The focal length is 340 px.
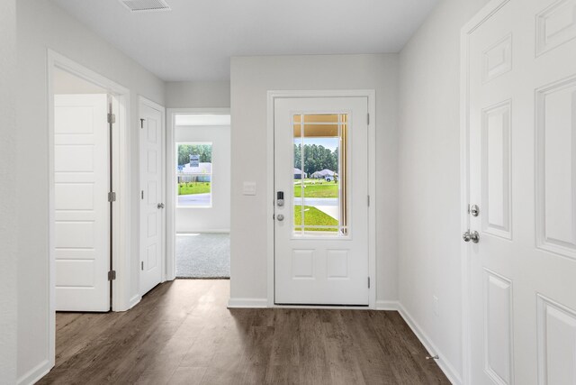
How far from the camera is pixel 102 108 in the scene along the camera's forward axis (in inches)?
124

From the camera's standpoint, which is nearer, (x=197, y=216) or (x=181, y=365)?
(x=181, y=365)

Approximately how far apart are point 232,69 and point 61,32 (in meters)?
1.40

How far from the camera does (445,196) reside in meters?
2.21

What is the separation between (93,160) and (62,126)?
423 millimetres

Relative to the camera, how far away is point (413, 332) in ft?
9.06

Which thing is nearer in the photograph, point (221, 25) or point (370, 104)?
point (221, 25)

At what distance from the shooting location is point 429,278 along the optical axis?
249cm

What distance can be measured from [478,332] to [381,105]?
84.3 inches

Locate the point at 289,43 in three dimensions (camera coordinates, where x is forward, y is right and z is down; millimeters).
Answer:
(3010, 12, -1315)

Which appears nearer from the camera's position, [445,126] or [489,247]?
[489,247]

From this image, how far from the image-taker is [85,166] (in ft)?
10.4

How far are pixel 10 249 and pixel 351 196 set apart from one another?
2.78 metres

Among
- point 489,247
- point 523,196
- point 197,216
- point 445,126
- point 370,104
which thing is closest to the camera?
point 523,196

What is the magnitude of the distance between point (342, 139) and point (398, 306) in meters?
1.68

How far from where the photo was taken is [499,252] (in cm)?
161

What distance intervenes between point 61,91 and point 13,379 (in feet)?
10.1

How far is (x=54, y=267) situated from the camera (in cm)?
238

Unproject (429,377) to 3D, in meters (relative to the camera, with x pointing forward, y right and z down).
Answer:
(2.13, 0.89, 1.16)

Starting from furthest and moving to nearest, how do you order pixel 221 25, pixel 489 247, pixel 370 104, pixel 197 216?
pixel 197 216
pixel 370 104
pixel 221 25
pixel 489 247

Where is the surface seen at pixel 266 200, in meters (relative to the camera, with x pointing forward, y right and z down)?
(3.31, -0.21, 0.08)

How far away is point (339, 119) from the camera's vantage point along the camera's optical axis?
3.29 metres

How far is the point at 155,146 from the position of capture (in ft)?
12.8
